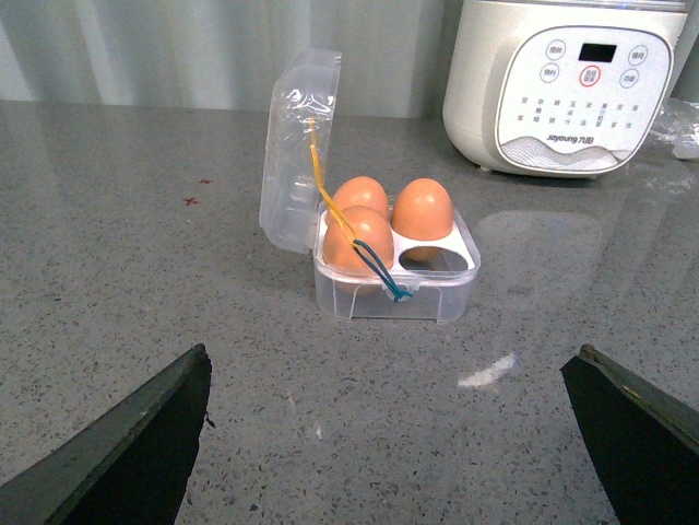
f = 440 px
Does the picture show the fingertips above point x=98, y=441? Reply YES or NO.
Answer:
YES
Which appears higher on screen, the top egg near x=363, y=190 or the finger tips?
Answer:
the top egg near x=363, y=190
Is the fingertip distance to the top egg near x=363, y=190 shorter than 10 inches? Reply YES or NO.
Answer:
YES
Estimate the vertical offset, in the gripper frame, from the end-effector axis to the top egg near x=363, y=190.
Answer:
down 1.1 inches
